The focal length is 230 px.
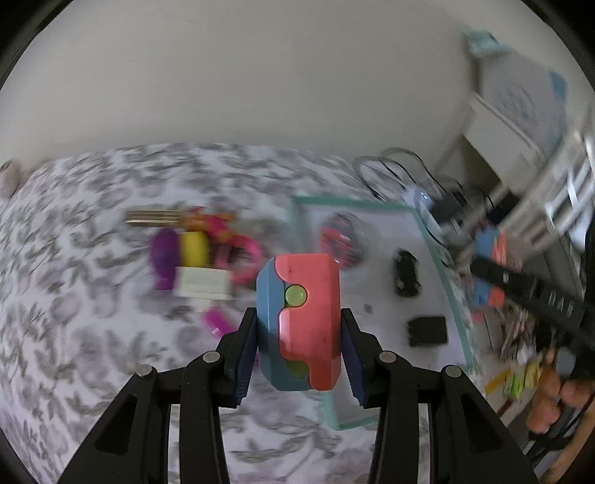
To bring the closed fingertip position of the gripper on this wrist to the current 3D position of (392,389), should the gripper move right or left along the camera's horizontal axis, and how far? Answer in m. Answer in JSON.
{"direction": "right", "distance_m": 0.031}

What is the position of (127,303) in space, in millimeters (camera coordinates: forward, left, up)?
(211, 198, -56)

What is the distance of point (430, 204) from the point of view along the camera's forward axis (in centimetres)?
39.0

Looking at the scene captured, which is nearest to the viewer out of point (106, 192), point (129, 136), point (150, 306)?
point (150, 306)

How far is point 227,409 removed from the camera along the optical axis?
185mm

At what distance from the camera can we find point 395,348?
25.5 cm

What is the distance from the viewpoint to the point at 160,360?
19.3cm

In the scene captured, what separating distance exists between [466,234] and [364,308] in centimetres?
35.1

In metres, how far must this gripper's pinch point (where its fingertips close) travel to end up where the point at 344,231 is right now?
0.148

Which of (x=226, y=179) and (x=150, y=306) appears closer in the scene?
(x=150, y=306)

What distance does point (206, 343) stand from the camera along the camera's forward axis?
0.216 meters

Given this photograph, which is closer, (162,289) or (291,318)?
(291,318)

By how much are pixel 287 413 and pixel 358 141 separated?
520 millimetres

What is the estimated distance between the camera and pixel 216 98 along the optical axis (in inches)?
13.36

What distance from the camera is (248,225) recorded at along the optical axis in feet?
0.998

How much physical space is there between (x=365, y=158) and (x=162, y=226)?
0.439 m

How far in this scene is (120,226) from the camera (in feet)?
0.839

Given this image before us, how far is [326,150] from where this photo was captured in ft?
1.553

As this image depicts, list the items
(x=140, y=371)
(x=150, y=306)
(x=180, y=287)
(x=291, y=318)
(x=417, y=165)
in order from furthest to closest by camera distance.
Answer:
(x=417, y=165) > (x=150, y=306) > (x=180, y=287) > (x=291, y=318) > (x=140, y=371)

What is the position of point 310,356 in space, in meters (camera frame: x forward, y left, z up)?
(0.099, -0.007, -0.047)

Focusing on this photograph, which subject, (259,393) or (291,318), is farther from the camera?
(259,393)

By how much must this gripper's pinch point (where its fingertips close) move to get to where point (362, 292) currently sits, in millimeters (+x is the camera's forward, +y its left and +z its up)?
(157, -87, -14)

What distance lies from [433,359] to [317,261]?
0.904 ft

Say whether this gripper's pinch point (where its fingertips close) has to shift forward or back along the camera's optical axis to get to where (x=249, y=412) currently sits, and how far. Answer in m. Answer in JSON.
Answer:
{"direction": "forward", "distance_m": 0.058}

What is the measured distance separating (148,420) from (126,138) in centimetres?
54.2

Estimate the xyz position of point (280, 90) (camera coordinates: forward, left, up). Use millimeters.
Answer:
(348, 30, 310)

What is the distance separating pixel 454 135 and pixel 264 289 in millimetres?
597
